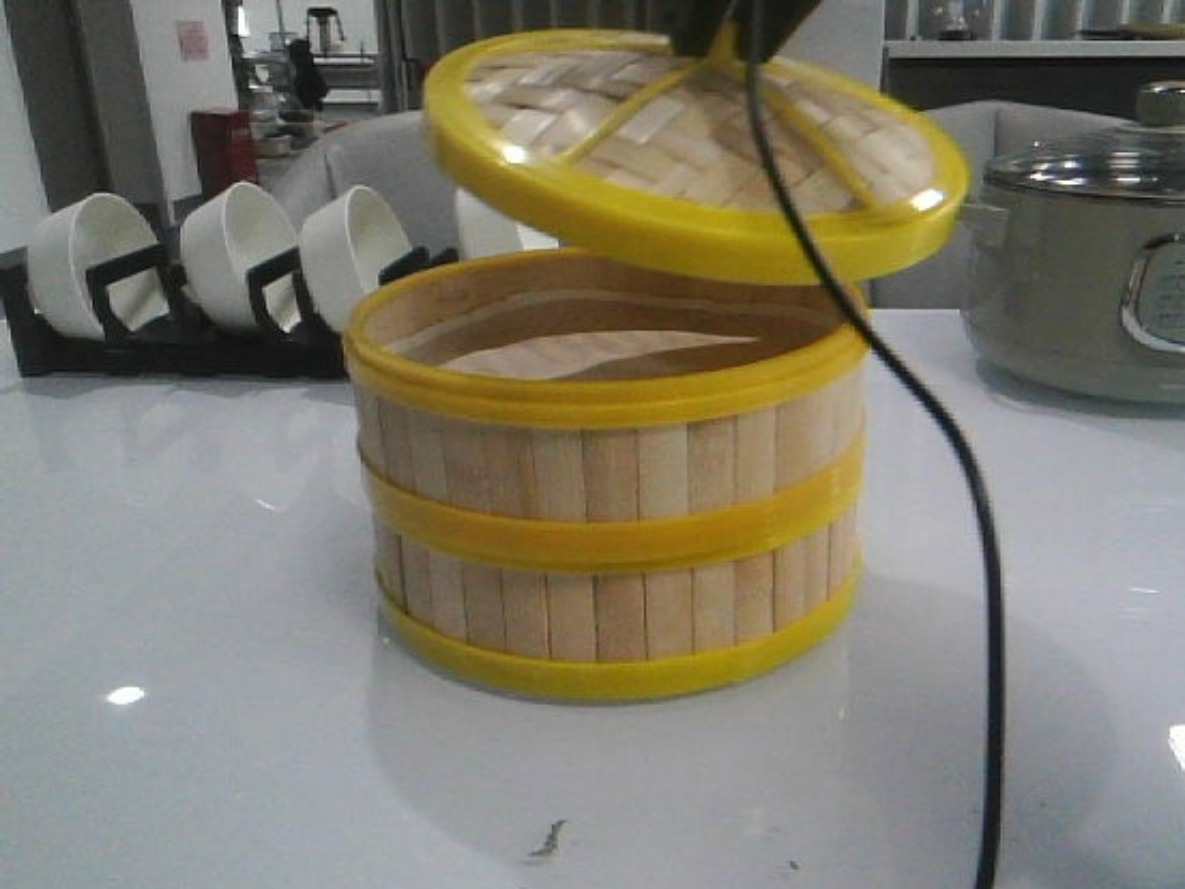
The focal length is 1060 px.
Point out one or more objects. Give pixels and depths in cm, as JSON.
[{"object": "glass pot lid with knob", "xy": [1173, 147], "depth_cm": 70.1}, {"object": "black bowl rack", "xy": [142, 318], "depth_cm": 84.9}]
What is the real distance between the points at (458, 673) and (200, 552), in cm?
19.6
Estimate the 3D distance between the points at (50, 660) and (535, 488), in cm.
23.1
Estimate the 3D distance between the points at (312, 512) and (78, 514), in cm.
12.3
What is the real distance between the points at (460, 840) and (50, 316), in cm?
62.9
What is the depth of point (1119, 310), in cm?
65.6
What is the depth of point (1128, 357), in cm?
66.1
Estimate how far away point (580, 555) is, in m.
0.374
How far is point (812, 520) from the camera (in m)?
0.412
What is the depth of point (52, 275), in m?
0.750
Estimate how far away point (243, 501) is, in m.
0.583
